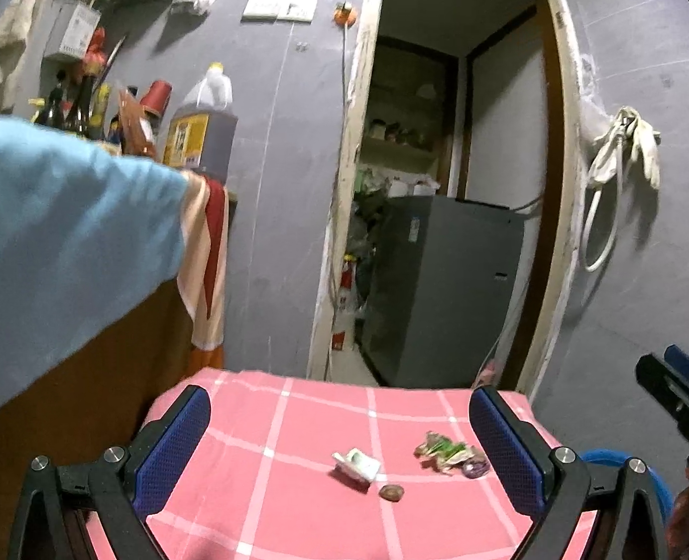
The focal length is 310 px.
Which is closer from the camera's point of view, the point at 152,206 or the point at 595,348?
the point at 152,206

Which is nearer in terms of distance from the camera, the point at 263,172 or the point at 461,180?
the point at 263,172

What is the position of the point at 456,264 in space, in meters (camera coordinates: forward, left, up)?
(1.120, -0.427, 0.061)

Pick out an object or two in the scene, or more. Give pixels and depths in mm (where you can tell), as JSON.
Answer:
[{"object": "small brown scrap", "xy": [391, 491], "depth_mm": 216}, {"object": "pink checked tablecloth", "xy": [315, 529], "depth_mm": 170}, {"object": "oil jug", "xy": [202, 122], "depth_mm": 426}, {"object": "blue cloth", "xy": [34, 243]}, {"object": "grey appliance", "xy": [441, 288], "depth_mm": 1128}]

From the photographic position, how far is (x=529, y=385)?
0.871 m

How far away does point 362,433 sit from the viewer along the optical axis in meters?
0.304

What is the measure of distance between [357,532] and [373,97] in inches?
85.69

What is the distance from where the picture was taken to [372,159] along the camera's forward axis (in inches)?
74.98

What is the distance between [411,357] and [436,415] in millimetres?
842

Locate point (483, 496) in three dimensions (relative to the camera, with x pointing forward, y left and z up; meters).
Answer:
(0.214, -0.133, -0.201)

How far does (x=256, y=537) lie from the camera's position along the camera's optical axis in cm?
15.0

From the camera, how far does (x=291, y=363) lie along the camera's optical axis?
0.724 meters

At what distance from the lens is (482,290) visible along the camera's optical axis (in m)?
1.171

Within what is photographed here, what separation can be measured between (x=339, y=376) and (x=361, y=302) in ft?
1.504

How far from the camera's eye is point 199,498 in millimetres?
161

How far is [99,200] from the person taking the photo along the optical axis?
0.146 m

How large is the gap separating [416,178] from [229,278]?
165.3 cm

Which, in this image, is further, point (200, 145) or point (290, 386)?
point (200, 145)
